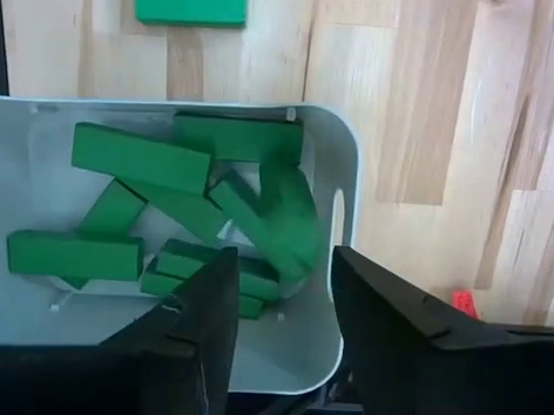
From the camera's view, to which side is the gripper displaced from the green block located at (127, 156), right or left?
right
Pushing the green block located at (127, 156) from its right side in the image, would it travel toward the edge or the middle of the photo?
the edge
